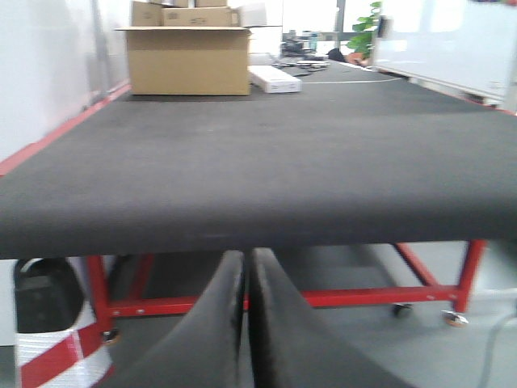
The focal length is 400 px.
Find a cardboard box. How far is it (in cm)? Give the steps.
Pixel: (171, 60)
Edges: (128, 61), (247, 61)
Size in the image = 247 - 128 = 119 px
Real size ≈ 45.2 cm
Distance = focal length · real size / size in the image = 400 · 45.2 / 119 = 151.9 cm
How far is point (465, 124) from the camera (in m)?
1.11
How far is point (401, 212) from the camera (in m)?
0.65
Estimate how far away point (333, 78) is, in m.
2.05
